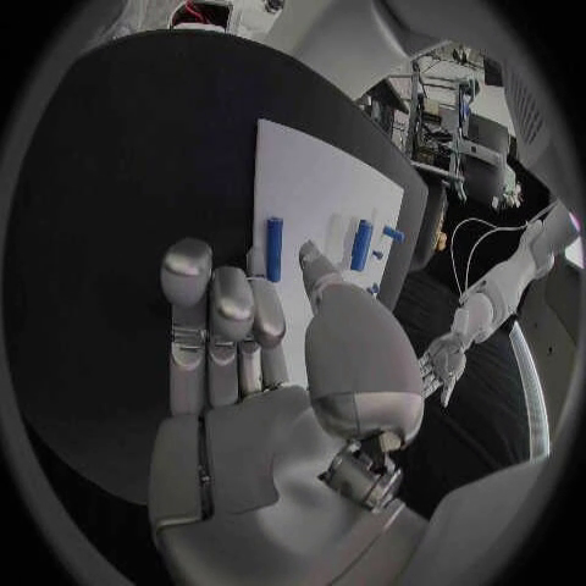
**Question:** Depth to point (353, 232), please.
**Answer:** 243 mm

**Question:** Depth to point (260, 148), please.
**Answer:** 119 mm

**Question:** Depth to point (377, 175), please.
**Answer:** 235 mm

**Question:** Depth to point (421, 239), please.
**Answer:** 1126 mm

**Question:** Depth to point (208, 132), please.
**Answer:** 93 mm

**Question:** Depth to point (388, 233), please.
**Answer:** 292 mm

